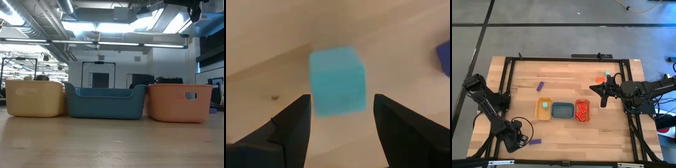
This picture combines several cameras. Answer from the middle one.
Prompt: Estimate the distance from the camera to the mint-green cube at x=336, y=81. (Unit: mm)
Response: Approx. 119 millimeters.

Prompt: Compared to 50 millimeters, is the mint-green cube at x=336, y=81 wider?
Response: No.

